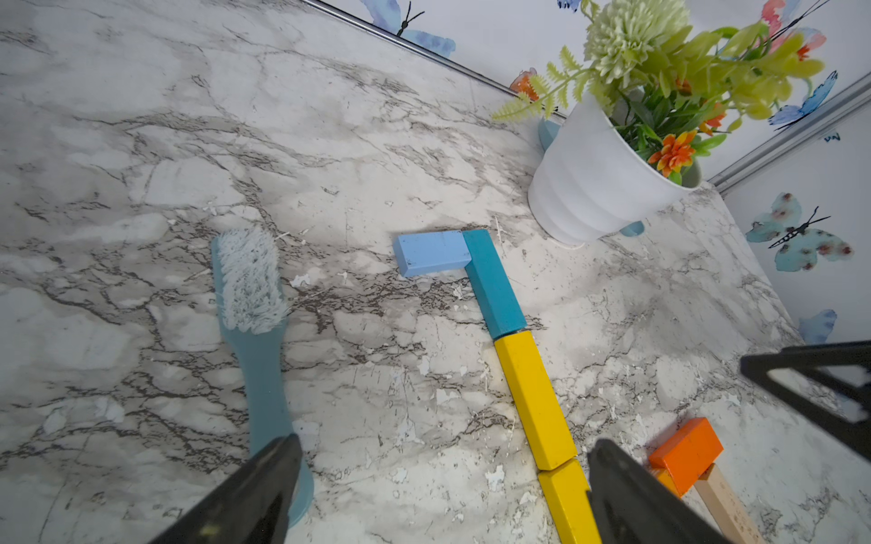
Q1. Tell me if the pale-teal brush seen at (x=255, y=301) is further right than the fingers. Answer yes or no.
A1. no

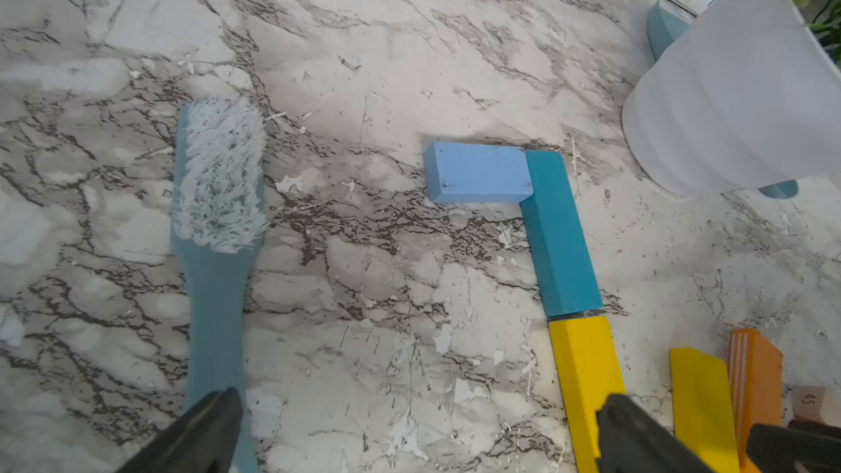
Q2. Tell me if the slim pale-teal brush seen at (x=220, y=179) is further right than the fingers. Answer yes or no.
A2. no

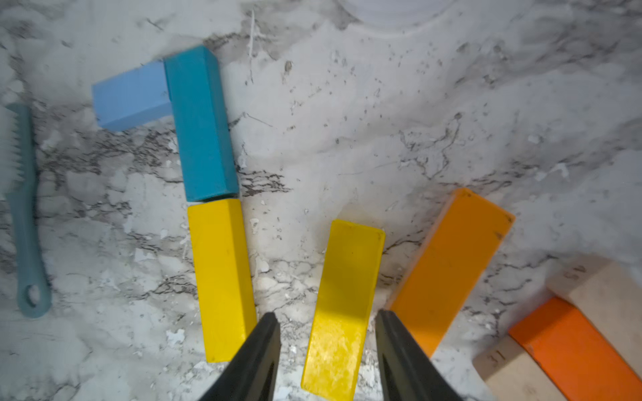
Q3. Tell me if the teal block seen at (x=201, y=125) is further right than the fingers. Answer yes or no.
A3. no

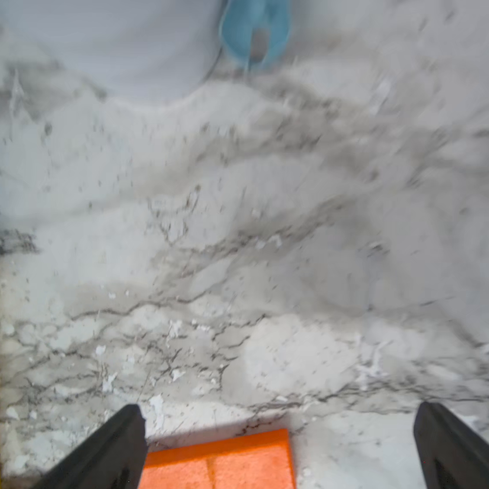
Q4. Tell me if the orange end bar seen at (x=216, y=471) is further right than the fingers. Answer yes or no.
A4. no

